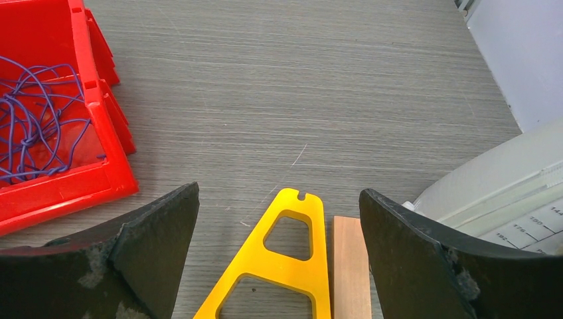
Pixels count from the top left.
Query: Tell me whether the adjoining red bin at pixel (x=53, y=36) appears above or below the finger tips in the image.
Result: above
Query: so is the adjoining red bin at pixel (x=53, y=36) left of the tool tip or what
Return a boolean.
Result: true
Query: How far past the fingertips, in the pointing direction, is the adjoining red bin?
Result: around 6.5 in
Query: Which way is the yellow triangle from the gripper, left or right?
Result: right
